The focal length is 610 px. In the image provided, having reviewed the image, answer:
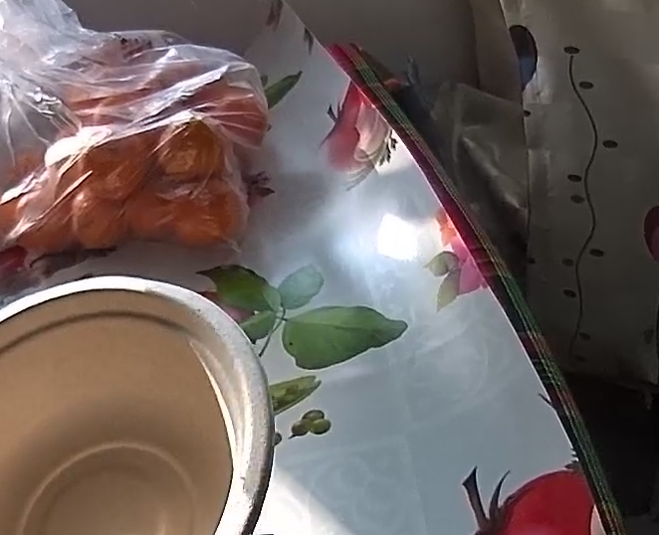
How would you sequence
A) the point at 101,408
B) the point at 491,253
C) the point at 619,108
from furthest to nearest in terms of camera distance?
the point at 619,108 > the point at 491,253 > the point at 101,408

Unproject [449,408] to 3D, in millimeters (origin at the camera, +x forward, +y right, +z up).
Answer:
(208, 43, -47)

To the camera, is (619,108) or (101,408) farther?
(619,108)

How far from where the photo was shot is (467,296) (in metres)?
0.229

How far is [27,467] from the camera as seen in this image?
17.6 centimetres

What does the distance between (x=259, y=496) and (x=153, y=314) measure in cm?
7.5

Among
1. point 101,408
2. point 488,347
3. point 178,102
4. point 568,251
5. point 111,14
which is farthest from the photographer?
point 111,14

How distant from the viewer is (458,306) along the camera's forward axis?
0.231 metres

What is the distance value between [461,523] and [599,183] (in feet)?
0.914

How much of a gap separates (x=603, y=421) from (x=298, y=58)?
1.349 ft

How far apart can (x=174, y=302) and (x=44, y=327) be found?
4.9 cm

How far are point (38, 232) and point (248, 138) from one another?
0.135 metres

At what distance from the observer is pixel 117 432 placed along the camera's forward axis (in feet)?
0.597

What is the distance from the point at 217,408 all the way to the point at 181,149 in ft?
0.580

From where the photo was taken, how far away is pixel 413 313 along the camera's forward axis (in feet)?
0.805

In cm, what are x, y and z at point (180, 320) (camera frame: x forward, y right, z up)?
(17.1, -4.2, -1.5)

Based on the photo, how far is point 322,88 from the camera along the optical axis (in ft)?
1.292

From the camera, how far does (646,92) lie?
334 mm

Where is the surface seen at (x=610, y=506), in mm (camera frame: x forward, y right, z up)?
(160, 87, -64)

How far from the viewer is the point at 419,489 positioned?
18.9 cm

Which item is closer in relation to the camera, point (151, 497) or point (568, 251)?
point (151, 497)

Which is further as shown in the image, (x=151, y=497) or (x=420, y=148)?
(x=420, y=148)

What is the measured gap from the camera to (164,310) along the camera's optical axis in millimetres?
174
